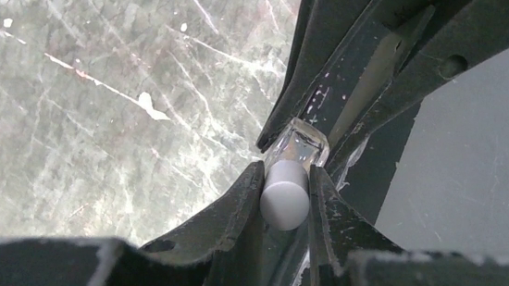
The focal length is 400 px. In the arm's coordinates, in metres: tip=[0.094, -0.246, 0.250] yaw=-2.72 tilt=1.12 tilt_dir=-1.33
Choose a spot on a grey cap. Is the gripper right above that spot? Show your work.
Grey cap: at (284, 197)
Going straight down, the gripper lands at: (213, 194)
Error right in the image ≈ -0.011 m (measured in the arm's xy plane; from this camera angle, the point appears right of the landing spot)
Error up in the image ≈ -0.009 m
Image right, in the arm's axes = (cos(yaw), sin(yaw)) = (cos(-2.72), sin(-2.72)) = (-0.912, -0.409)
Image up, in the arm's axes = (-sin(yaw), cos(yaw)) = (0.409, -0.912)
Move = error right · image right + error up · image up = -0.011 · (-0.912, -0.409) + (-0.009) · (0.409, -0.912) = (0.006, 0.013) m
Goal = tip + move = (0.094, -0.246) + (0.006, 0.013) = (0.100, -0.233) m
Distance to move = √(0.006² + 0.013²) = 0.014 m
Lined up (within 0.02 m)? 0.014 < 0.02, so yes
